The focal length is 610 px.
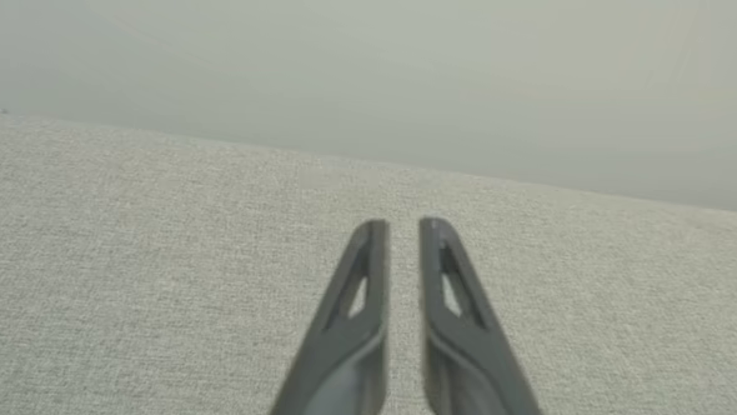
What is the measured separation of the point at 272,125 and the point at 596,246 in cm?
42.0

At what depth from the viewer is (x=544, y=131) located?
0.725 metres

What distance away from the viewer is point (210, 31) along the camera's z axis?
0.650m

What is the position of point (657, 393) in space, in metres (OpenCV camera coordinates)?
(0.141, 0.090, 0.295)

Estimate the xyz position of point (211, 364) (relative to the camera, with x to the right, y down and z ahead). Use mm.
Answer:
(-67, 67, 262)

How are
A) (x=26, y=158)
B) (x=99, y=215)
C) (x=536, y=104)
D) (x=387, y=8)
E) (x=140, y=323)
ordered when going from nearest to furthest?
(x=140, y=323) → (x=99, y=215) → (x=26, y=158) → (x=387, y=8) → (x=536, y=104)

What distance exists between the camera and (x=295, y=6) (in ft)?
2.092

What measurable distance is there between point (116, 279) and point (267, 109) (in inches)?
16.95

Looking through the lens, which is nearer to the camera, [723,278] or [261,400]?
[261,400]

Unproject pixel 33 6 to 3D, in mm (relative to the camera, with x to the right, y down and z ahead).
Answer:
(-350, -210, 631)

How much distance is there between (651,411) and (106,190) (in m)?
0.316

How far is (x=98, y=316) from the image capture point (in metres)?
0.274

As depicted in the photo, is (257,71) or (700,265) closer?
(700,265)

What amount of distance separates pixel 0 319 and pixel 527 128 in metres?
0.594

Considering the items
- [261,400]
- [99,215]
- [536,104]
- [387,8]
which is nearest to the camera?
[261,400]

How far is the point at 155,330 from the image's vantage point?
27.3cm

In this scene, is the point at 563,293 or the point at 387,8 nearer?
the point at 563,293

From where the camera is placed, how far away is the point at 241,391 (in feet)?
0.830

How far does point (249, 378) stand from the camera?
26.0 centimetres

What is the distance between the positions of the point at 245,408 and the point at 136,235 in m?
0.128

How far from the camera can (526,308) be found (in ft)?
1.093

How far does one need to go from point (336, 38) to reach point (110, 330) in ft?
1.516

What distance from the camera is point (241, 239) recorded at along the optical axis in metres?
0.340
